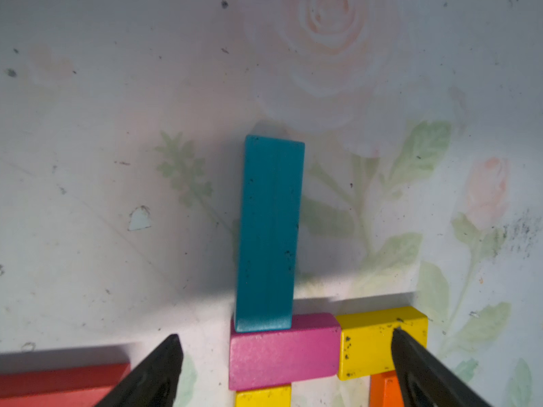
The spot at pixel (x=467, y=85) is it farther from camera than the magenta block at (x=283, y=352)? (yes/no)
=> yes
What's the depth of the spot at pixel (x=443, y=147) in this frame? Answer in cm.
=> 14.5 cm
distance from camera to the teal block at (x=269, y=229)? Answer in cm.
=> 11.2 cm
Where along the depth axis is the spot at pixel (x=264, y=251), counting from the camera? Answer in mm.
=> 112 mm
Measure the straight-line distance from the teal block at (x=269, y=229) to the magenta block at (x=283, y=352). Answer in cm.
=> 6.2 cm
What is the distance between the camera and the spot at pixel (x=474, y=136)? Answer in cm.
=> 15.0 cm
